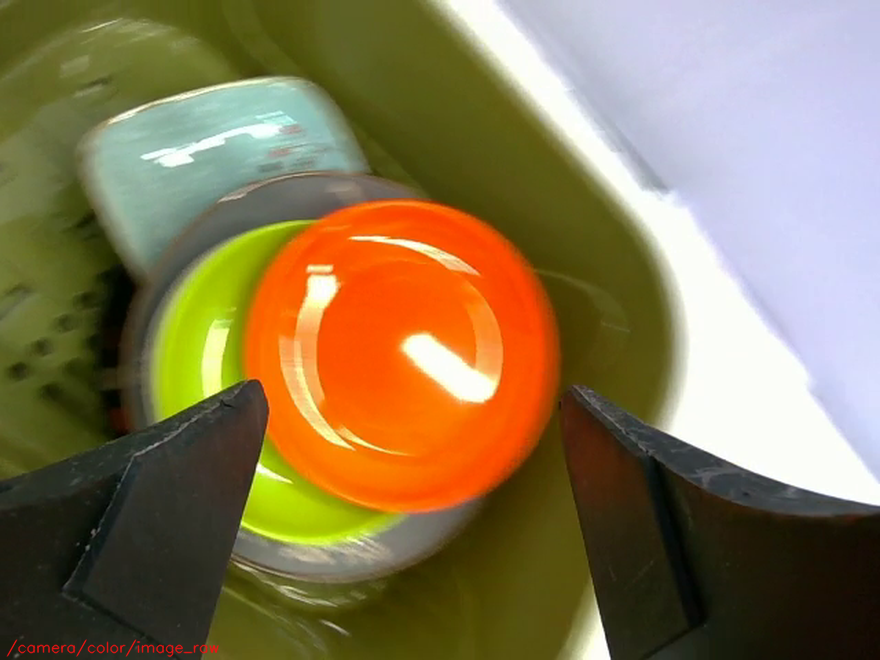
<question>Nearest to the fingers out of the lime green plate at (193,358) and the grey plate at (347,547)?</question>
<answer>lime green plate</answer>
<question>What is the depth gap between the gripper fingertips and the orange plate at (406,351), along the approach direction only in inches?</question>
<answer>3.1</answer>
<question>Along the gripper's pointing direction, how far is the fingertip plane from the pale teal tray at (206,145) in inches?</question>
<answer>6.6</answer>
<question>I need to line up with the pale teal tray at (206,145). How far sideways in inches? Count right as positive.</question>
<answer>-4.3</answer>
